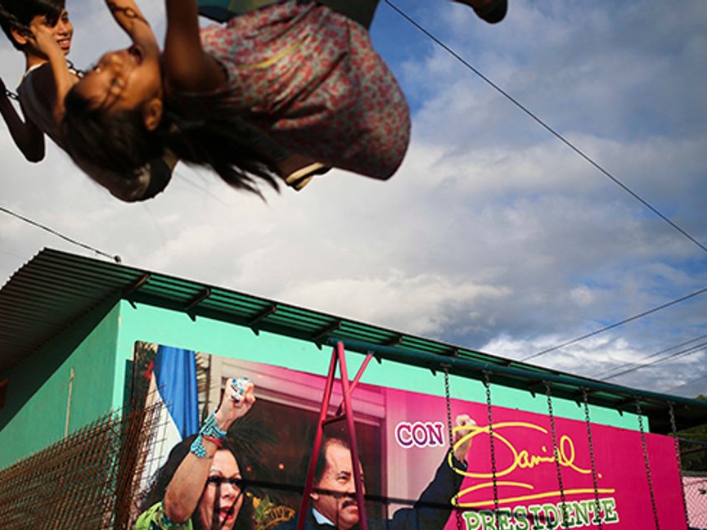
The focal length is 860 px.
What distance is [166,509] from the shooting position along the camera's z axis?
303 inches

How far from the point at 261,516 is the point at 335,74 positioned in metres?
7.21

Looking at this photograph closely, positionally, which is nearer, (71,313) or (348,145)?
(348,145)

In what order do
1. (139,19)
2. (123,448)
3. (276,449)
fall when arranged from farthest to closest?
1. (276,449)
2. (123,448)
3. (139,19)

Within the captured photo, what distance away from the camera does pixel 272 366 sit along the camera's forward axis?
8.89 m

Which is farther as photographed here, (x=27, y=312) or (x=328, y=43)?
(x=27, y=312)

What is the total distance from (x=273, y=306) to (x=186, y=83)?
782 cm

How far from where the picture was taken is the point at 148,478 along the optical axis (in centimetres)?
771

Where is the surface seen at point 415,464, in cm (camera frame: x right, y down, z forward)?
(67, 219, 938)

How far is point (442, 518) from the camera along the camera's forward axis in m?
9.38

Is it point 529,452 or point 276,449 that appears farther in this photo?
point 529,452

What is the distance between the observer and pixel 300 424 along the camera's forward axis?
28.9 feet

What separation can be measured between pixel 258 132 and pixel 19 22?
25.1 inches

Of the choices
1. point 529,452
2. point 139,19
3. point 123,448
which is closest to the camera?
point 139,19

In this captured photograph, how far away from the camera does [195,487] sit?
789cm

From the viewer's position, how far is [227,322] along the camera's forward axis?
946 centimetres

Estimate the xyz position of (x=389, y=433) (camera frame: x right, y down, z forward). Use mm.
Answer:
(392, 1825, 9254)

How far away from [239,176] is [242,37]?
0.28 meters

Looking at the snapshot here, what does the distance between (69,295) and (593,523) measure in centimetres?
682

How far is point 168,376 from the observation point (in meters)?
8.15

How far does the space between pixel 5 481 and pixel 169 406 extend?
7.91 feet

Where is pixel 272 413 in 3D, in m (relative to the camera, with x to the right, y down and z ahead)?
(-0.82, 1.50, 8.62)

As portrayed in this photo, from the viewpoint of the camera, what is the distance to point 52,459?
305 inches
